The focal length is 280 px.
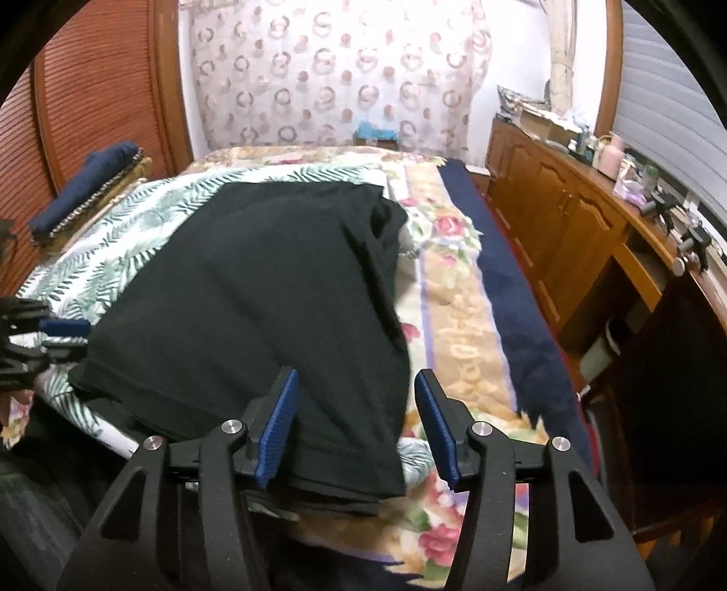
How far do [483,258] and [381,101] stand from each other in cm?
163.9

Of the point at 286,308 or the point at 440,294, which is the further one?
the point at 440,294

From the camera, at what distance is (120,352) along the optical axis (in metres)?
0.148

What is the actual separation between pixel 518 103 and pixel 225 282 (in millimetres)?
1912

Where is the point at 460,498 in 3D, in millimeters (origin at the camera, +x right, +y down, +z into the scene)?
(150, 286, 313)

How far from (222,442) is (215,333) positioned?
0.125 metres

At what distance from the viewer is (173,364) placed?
151 millimetres

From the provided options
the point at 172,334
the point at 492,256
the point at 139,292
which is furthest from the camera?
the point at 492,256

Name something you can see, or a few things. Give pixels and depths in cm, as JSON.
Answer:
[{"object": "wooden cabinet", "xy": [545, 204], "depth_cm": 112.5}, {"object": "floral blanket", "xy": [454, 328], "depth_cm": 53.6}]

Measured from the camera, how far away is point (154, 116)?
0.887 m

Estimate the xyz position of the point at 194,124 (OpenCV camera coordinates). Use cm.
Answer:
(-138.7, -151.6, 173.6)

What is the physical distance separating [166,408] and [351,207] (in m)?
0.246

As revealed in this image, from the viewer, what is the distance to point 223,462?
5.7 centimetres

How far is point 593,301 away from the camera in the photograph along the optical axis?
0.854 m

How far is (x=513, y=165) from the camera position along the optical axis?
1441 millimetres

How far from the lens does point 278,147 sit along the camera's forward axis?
4.522ft

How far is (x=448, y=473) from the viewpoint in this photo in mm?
63

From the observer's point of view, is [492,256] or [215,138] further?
[215,138]
